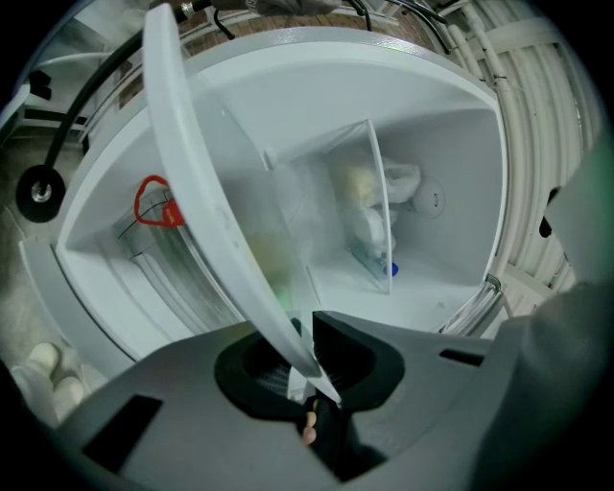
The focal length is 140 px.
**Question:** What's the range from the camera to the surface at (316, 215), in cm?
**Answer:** Around 54.2 centimeters

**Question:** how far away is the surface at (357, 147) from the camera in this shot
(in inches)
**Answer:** Around 15.6 inches

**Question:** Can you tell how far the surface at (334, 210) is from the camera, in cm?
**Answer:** Around 54.9 centimeters

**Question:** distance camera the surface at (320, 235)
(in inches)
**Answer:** Around 22.6 inches

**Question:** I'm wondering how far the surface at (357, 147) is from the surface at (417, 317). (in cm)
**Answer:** Around 50.7 centimeters

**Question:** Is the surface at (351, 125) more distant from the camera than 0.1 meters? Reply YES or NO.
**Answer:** YES

